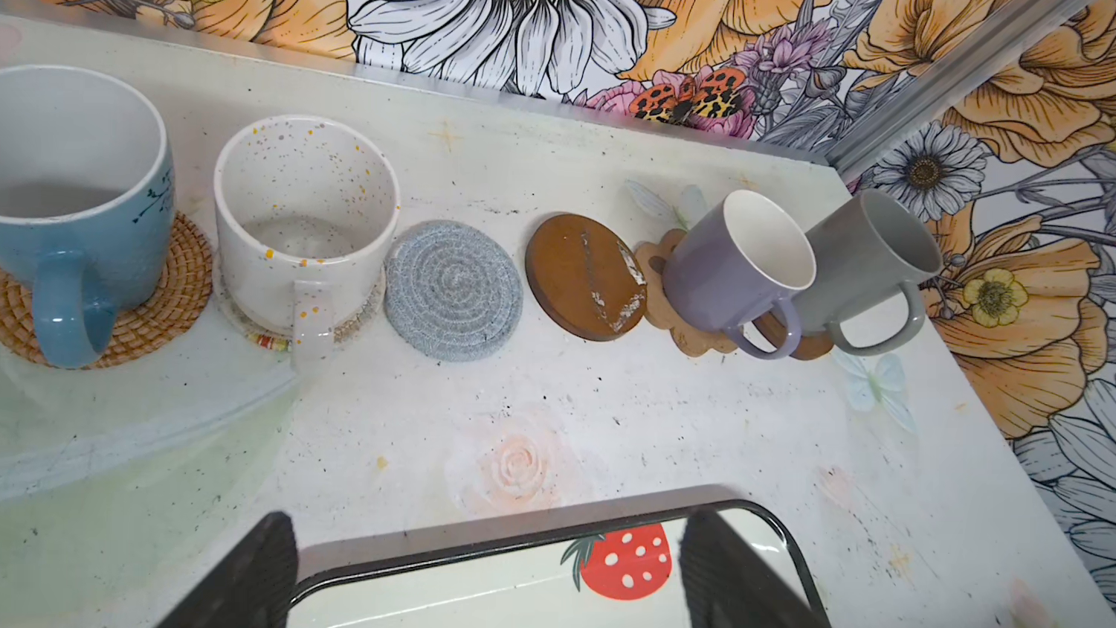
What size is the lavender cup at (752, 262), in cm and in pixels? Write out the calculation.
Actual span: about 11.2 cm
Edges: (719, 331), (780, 207)
Span in the image = sqrt((780 - 719)^2 + (331 - 207)^2) = 138 px
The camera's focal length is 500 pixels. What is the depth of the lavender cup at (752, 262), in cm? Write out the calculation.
Distance from the camera = focal length * actual span / span in the image = 500 * 11.2 / 138 = 40.6 cm
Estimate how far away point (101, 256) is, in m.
0.217
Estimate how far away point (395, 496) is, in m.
0.289
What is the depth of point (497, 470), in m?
0.319
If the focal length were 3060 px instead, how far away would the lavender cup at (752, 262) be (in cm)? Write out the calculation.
Distance from the camera = focal length * actual span / span in the image = 3060 * 11.2 / 138 = 248.3 cm
